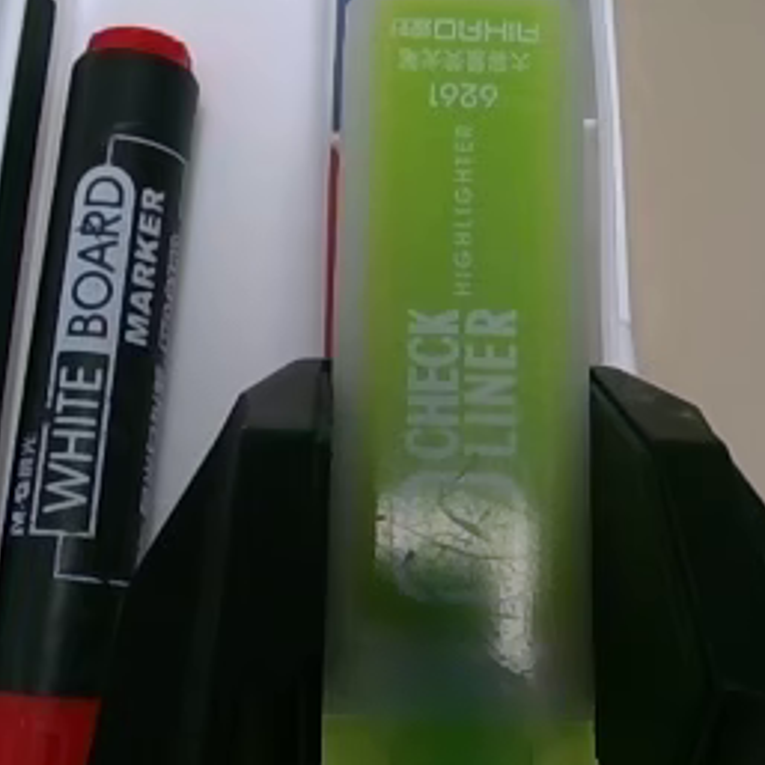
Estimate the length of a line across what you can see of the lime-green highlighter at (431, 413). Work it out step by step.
Real size ≈ 2.2 cm
Endpoints: (337, 413), (584, 413)
Apparent size = 584 - 337 = 247 px
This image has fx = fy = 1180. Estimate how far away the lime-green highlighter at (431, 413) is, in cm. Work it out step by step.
Distance from the camera = focal length × real size / apparent size = 1180 × 2.2 / 247 = 10.5 cm
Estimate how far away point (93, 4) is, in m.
0.188
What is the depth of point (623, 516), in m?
0.098
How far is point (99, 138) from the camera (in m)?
0.161
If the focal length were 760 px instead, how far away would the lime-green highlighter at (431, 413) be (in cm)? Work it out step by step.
Distance from the camera = focal length × real size / apparent size = 760 × 2.2 / 247 = 6.8 cm
